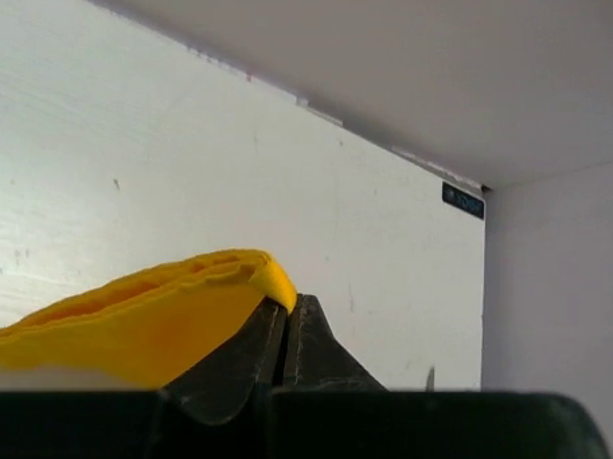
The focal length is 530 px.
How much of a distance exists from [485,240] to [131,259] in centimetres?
62.1

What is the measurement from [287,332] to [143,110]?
0.47 meters

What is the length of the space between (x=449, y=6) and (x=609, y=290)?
47.5 cm

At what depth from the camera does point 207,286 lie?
0.642 feet

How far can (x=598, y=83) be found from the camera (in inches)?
23.12

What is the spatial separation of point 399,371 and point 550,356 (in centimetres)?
24.9

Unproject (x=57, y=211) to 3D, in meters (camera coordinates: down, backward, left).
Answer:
(-0.016, -0.471, 0.222)

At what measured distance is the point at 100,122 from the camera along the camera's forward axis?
1.667 ft

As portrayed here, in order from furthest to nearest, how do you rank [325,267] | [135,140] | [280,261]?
[325,267] → [280,261] → [135,140]

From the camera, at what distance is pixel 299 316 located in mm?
120

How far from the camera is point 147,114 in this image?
1.768ft

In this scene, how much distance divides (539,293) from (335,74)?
470 millimetres

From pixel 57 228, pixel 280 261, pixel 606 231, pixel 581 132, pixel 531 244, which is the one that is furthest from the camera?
pixel 531 244

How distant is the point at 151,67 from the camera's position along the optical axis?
0.55 m

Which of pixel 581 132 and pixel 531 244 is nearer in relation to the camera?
pixel 581 132

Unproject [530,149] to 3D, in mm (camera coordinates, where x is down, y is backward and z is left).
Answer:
(-114, -755, -321)

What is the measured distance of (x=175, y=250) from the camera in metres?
0.53

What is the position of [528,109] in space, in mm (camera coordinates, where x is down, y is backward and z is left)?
(-148, -651, -275)

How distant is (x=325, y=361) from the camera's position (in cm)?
9.2

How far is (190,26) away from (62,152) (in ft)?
0.63

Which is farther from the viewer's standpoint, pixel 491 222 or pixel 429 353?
pixel 491 222

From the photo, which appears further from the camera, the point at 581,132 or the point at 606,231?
the point at 606,231

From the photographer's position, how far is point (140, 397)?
0.113 ft
